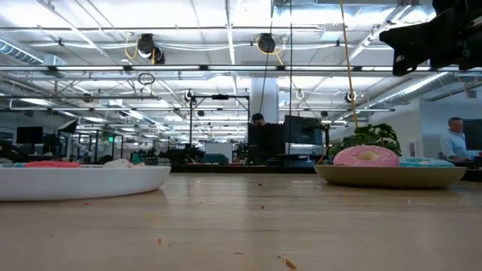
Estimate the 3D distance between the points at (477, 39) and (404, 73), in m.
0.132
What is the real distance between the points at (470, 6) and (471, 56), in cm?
6.5
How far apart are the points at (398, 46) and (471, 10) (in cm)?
9.3
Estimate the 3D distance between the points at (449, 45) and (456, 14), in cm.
7.0
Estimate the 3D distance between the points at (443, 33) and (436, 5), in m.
0.091
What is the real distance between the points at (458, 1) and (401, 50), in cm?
9.3
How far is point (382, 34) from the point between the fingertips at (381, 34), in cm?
0.4
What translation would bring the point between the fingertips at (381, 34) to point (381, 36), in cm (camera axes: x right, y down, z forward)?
-0.1, 0.4, -0.2
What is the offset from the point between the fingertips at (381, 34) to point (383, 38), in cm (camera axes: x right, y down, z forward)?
0.1, 0.7, -0.3
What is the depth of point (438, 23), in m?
0.327
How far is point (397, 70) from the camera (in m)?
0.436
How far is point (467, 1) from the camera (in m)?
0.326
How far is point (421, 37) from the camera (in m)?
0.336
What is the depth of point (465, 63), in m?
0.347
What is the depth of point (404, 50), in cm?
35.3
